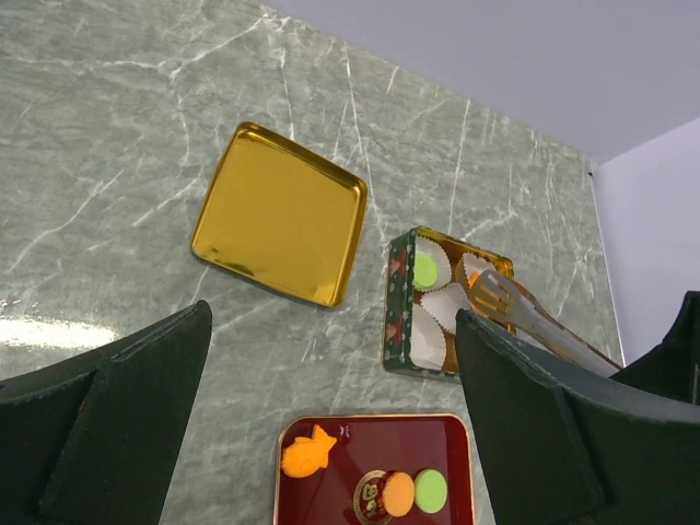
If you listed the objects in the order a Hebrew reader scans a line, which comes last, the orange fish or the green cookie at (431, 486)?
=> the orange fish
If the orange fish were slid straight toward the green cookie, would it move right or left across the image?
=> right
